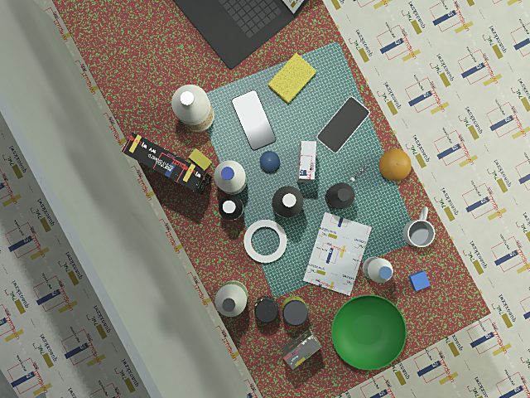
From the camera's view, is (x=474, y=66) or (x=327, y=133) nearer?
(x=327, y=133)

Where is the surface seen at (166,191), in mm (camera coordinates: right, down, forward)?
(-258, -19, 2313)

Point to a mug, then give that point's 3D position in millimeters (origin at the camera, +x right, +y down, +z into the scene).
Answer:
[419,230], at (405, 84, 2306)

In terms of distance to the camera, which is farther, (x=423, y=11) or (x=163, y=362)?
(x=423, y=11)

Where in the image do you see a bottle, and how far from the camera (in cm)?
[230, 177], 201.3 cm

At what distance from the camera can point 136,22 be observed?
7.634 ft

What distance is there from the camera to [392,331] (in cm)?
229.1

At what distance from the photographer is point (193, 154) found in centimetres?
229.5

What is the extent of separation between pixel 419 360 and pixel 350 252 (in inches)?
41.98

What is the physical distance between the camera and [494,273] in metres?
3.215

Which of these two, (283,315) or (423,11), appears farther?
(423,11)

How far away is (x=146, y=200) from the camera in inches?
124.39

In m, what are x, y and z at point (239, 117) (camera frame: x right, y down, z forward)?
(-0.066, -0.214, 2.311)

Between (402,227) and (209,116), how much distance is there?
0.582m

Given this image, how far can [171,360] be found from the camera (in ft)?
6.621

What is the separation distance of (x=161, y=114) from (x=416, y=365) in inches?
57.71

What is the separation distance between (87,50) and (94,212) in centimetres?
51.6

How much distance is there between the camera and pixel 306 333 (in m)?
2.208

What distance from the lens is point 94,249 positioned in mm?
1822
